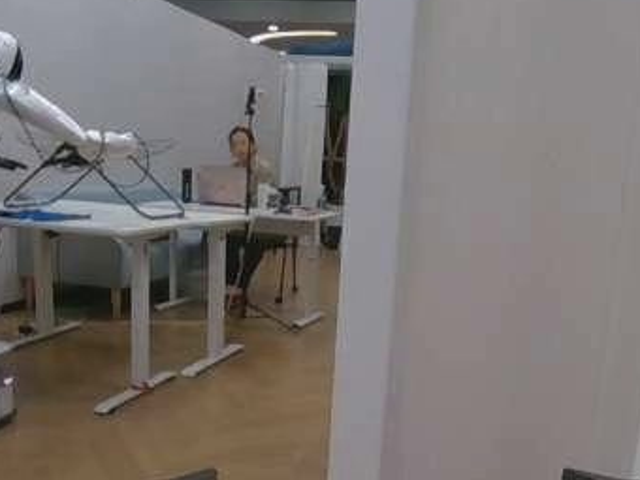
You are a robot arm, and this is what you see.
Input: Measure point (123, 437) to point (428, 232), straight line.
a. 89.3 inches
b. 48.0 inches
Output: a.
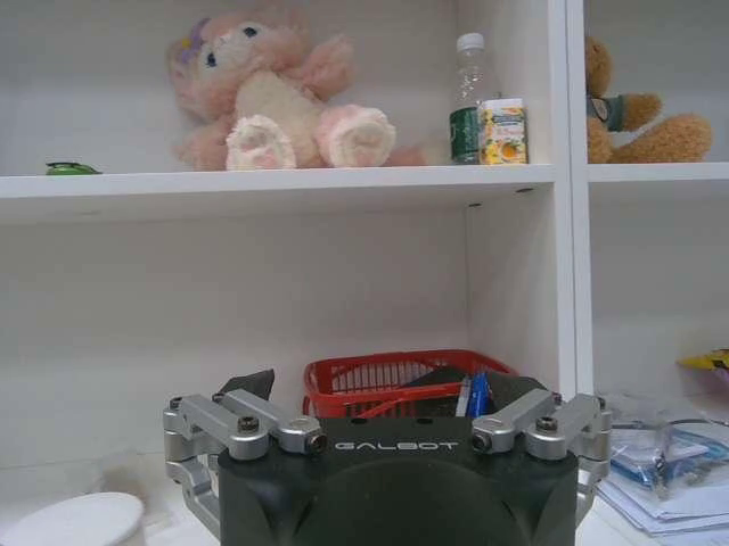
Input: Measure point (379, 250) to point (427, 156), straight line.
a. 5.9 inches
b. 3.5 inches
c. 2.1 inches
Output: a.
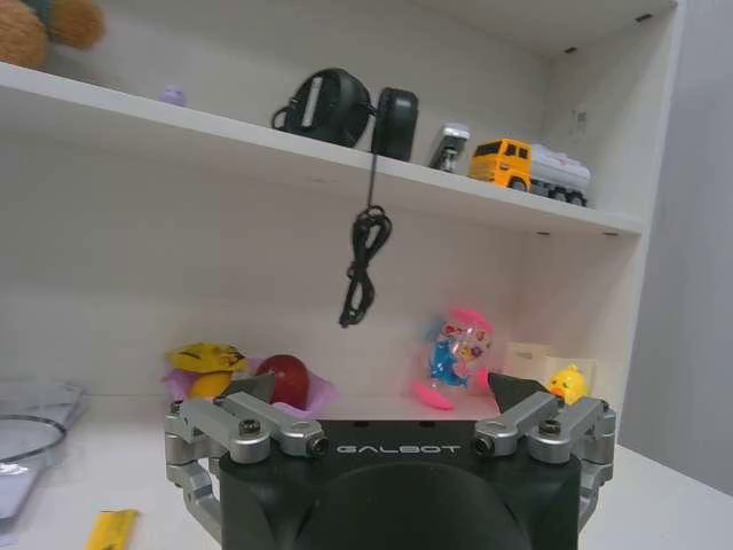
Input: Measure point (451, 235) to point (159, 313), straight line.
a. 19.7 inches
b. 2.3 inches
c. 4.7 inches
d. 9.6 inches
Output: a.
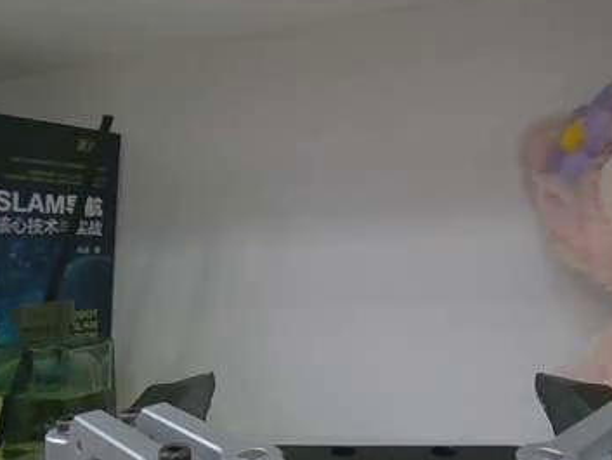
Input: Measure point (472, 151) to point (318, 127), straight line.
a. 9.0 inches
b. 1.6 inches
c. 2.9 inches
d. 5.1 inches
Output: d.
